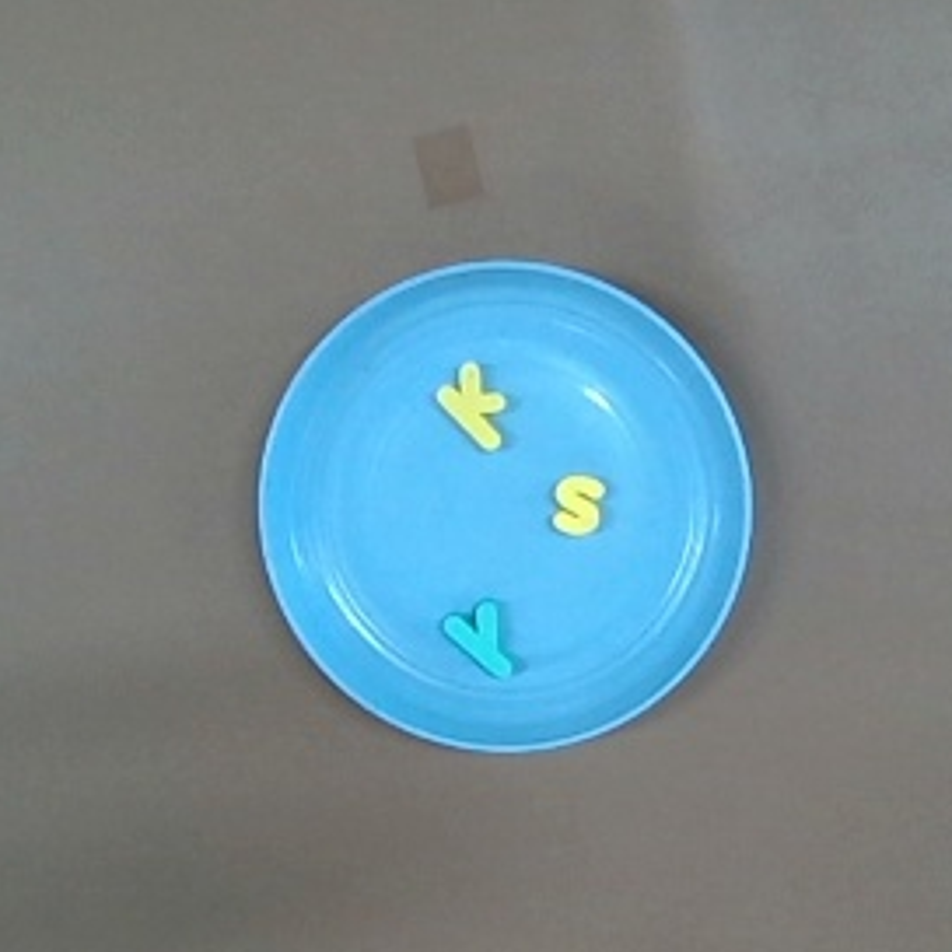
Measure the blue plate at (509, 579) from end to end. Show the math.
Actual size ≈ 19.7 cm
Edges: (260, 507), (750, 507)
Size in pixels = 750 - 260 = 490 px
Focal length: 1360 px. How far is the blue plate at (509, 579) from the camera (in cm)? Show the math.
Distance = focal length * actual size / size in pixels = 1360 * 19.7 / 490 = 54.7 cm
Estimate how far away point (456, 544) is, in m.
0.563
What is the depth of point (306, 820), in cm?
58.4
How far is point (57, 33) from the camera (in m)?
0.548
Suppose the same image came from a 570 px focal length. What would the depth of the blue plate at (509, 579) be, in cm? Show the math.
Distance = focal length * actual size / size in pixels = 570 * 19.7 / 490 = 22.9 cm
